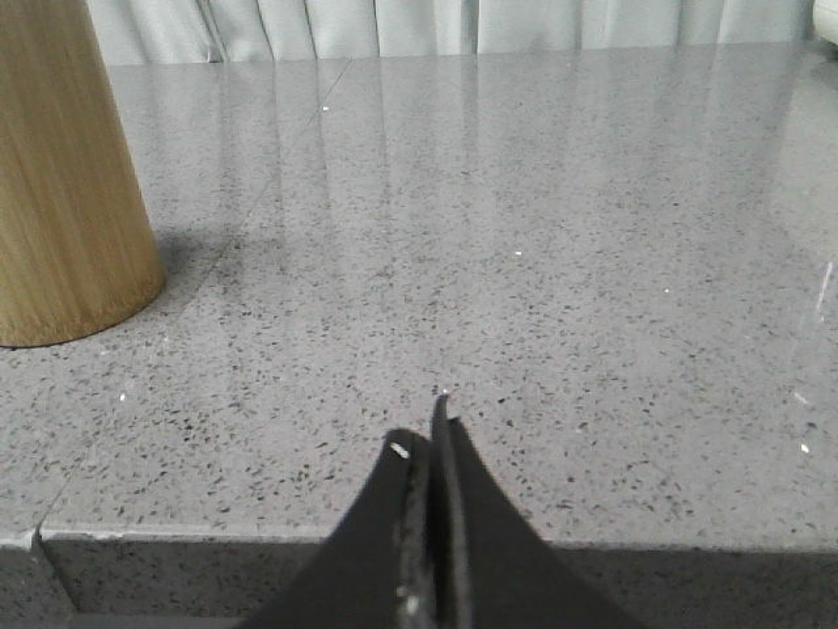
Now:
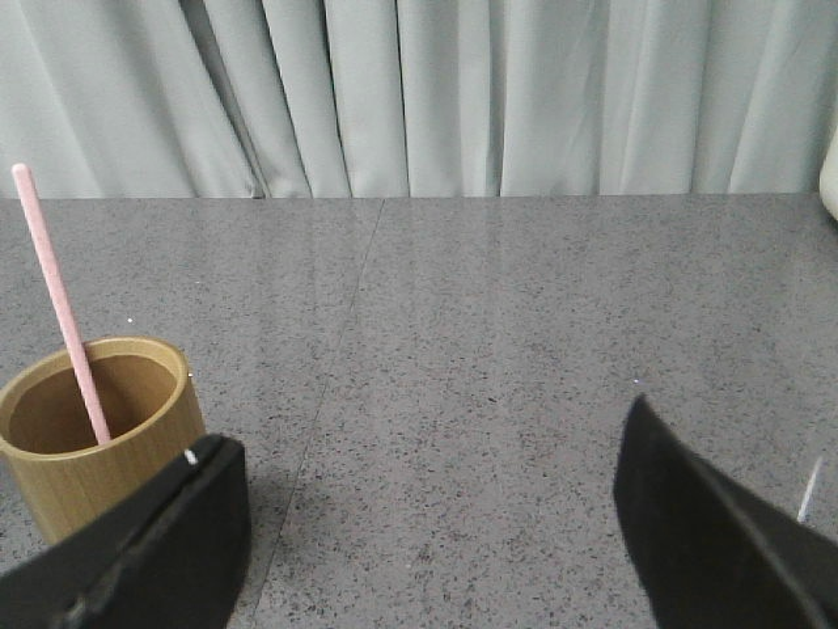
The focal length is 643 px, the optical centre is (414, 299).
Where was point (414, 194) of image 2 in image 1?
[384, 52]
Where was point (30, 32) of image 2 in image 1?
out of view
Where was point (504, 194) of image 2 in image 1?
[481, 51]
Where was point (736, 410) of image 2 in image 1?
[738, 170]
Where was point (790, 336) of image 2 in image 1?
[792, 123]
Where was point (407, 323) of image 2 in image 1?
[372, 131]
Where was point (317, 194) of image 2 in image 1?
[279, 56]
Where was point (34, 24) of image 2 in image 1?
out of view
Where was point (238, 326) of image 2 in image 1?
[182, 138]
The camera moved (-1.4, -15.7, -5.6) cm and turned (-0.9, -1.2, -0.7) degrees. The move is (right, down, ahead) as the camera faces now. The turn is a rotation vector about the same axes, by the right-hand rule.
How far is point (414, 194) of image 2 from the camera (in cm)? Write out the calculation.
Match in image 1: (384, 52)
Lens distortion: small
Corrected for the turn = (384, 52) rotated by (0.9, 1.2, 0.7) degrees = (400, 40)
Disparity in y = 40 - 194 = -154 px
Pixels from centre = 40 - 299 = -259 px
Depth = (focal length * move down - pixels from centre * move ahead) / disparity = (643 * (-15.7) - (-259) * (-5.6)) / (-154) = (-10095.1 - 1450.4) / (-154) = -11545.5 / (-154) = 75.0 cm
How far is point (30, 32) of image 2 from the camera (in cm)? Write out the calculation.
Match in image 1: out of view, so can't triangulate
Estimated depth ~ 70.0 cm
